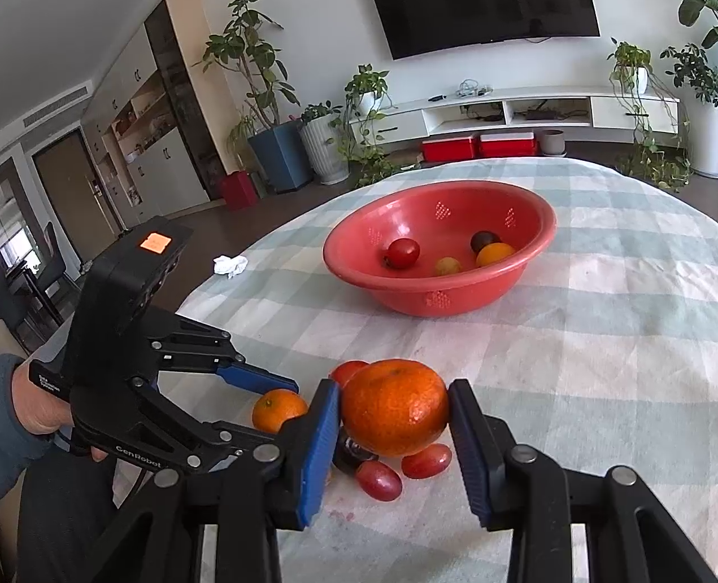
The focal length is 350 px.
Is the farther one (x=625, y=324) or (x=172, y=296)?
(x=172, y=296)

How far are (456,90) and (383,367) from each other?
2.388 meters

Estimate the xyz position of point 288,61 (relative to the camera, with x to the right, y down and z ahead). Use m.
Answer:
(-0.602, -1.829, 2.288)

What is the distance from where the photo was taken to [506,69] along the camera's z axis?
1722mm

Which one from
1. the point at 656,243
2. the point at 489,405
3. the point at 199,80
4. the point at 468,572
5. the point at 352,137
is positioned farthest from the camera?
the point at 199,80

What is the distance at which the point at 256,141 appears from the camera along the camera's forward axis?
2516 millimetres

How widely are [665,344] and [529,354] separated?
103 mm

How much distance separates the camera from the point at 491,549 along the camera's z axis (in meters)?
0.121

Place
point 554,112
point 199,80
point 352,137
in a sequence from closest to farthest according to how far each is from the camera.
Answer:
point 554,112
point 352,137
point 199,80

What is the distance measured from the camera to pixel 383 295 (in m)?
0.255

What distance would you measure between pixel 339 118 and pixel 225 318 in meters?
2.241

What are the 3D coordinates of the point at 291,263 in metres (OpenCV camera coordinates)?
(-0.085, -0.035, 0.429)

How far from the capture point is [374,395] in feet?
0.356

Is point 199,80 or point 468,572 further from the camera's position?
point 199,80

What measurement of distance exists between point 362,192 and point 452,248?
27.9 centimetres

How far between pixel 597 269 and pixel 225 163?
332.3cm

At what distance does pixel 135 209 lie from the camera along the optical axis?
172.50 inches

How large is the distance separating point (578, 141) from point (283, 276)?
228.4cm

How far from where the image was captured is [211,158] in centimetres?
306.1

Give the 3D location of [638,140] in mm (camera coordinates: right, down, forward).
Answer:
(1499, -858, 1296)

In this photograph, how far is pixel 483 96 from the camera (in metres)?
1.724

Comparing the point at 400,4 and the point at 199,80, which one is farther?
the point at 199,80

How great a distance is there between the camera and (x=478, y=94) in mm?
1803
